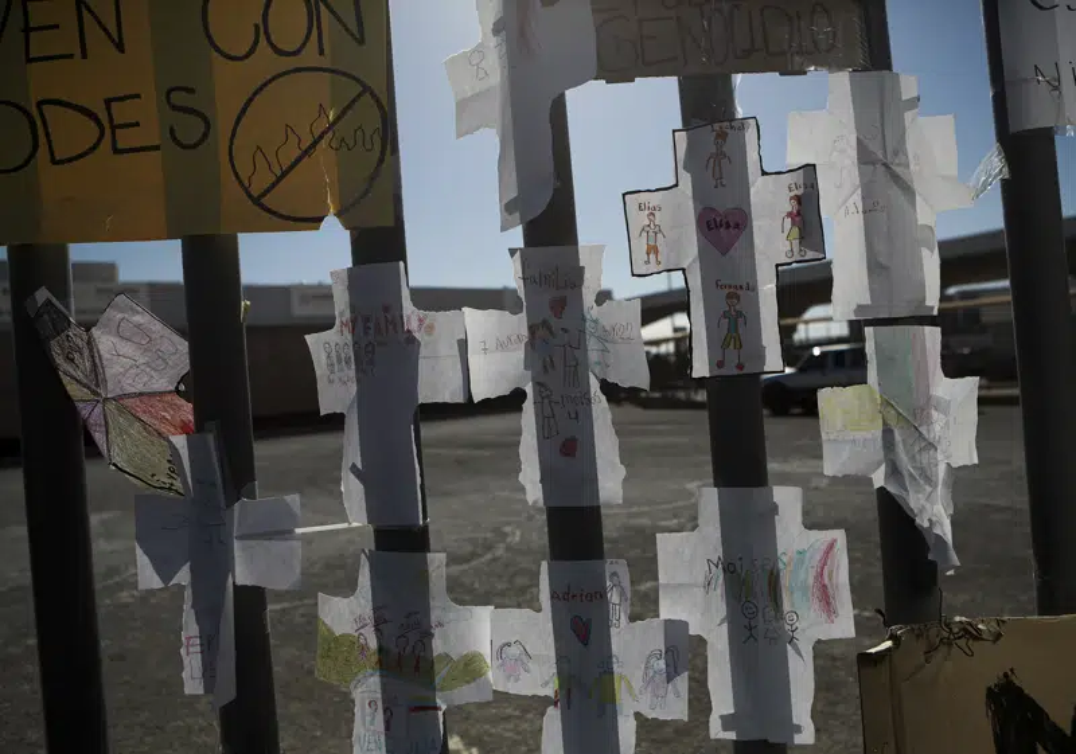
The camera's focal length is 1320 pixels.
Operator: What is the true length of the child's drawing of person at x=732, y=331, not its size in pixels in feet?
Robot: 0.3 feet.
Operator: What is the true length of the folded paper at x=213, y=558, not its size in pixels in feet?
Robot: 0.9 feet.
Operator: Width of the child's drawing of person at x=732, y=331 please. (Unit: feet)
Robot: 0.1 feet.
Operator: The black metal pole at x=57, y=519 less wide than 0.13 feet? Yes or no?
Robot: No.
